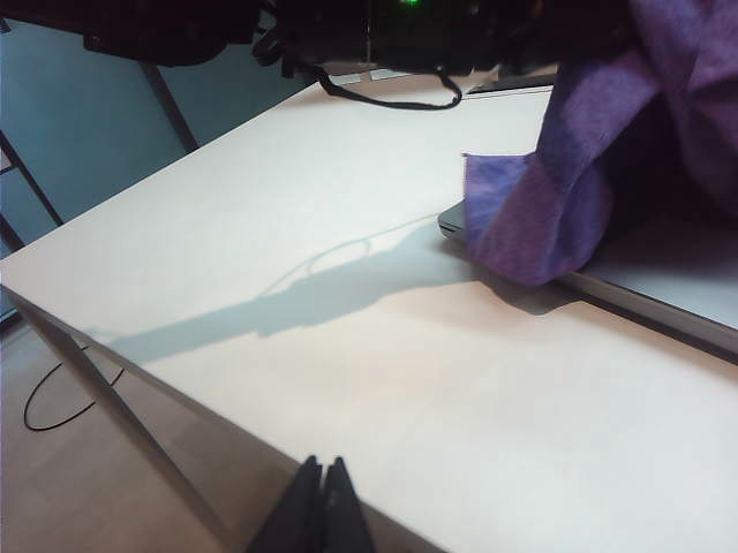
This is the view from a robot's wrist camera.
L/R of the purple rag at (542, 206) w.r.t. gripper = right
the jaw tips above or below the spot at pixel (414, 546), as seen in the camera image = above
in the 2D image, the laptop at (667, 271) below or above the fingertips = above
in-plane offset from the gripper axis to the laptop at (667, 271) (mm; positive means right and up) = (165, -68)
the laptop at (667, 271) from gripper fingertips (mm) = 261
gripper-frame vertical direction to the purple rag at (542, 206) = down
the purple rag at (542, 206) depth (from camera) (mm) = 300
